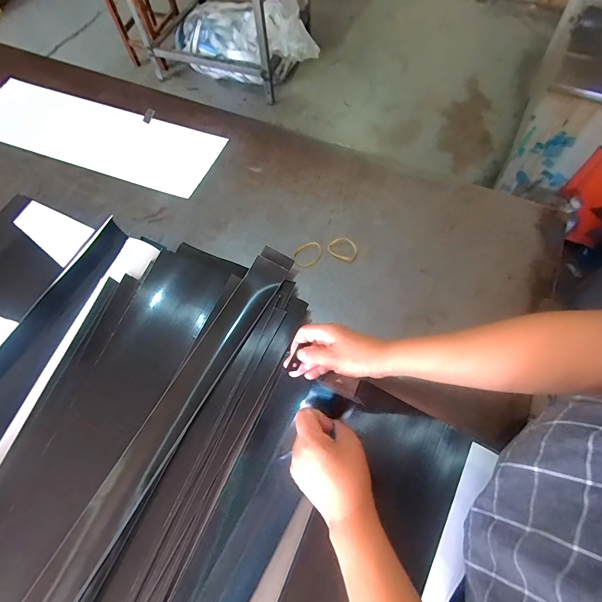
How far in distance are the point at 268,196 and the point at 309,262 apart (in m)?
0.16

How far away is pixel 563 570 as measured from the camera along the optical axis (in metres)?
0.20

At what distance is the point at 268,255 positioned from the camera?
0.56m

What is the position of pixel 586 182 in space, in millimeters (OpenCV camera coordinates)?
(960, -400, 1173)

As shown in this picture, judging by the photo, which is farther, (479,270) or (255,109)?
(255,109)

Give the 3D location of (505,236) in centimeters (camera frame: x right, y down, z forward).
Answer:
(34.3, -10.9, 58.4)

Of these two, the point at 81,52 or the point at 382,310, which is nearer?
the point at 382,310

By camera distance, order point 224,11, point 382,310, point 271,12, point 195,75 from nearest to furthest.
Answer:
point 382,310 → point 271,12 → point 224,11 → point 195,75

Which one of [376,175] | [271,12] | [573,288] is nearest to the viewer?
[376,175]

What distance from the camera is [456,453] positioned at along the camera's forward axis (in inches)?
24.24

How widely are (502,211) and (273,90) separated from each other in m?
1.54

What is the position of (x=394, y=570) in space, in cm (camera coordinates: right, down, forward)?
(8.2, 23.7, 30.7)

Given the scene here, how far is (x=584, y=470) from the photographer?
0.721 feet

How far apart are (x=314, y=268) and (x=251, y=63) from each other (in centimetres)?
161.9

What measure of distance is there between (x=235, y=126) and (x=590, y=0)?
1.51m

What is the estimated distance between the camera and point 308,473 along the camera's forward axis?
1.203 feet

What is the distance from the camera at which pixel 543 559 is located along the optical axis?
0.21 m

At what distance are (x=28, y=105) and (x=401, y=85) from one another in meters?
1.61

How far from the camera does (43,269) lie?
1.895 feet

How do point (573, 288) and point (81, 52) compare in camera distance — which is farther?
point (81, 52)

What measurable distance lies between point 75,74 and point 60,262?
1.783 feet

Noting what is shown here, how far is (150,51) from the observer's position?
1772mm

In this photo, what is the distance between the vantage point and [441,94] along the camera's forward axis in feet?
5.55
